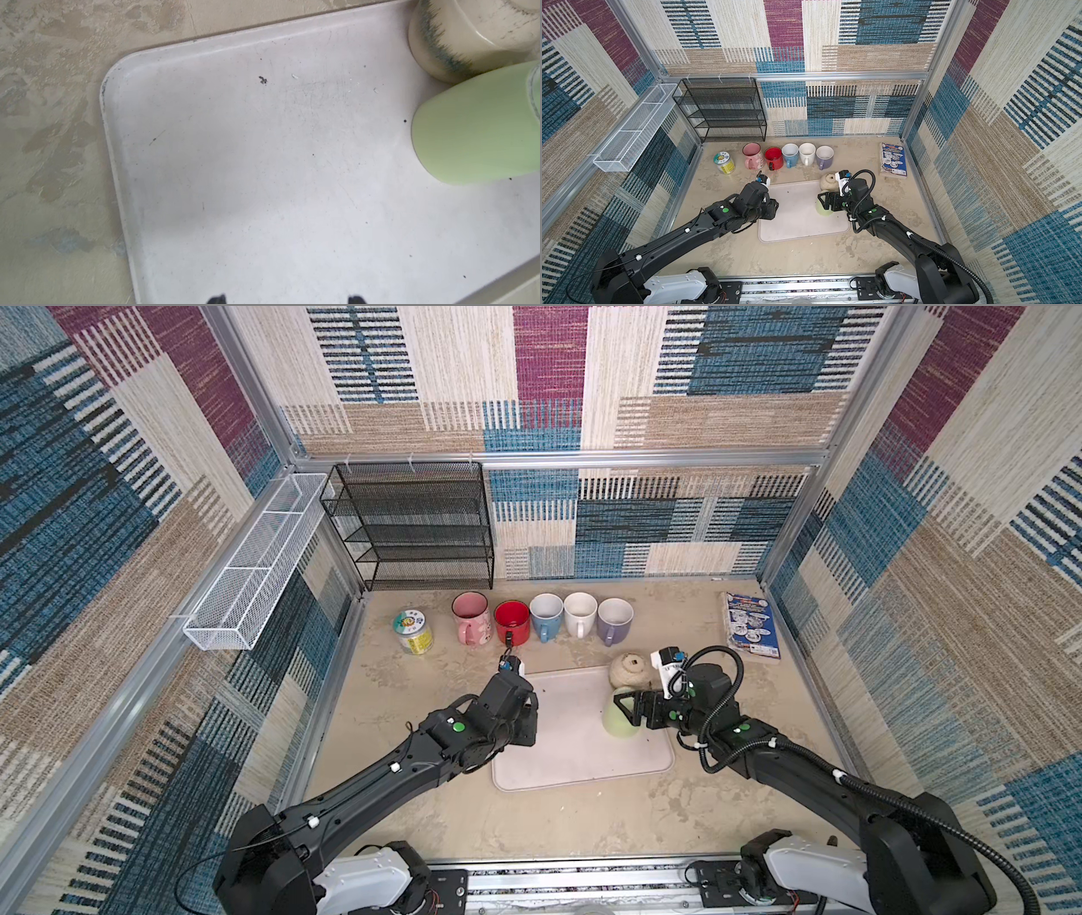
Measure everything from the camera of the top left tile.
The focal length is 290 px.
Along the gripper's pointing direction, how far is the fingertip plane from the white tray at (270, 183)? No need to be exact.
Something like 13 cm.
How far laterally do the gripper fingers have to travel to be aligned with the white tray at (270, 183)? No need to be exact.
It's 1 cm to the left.
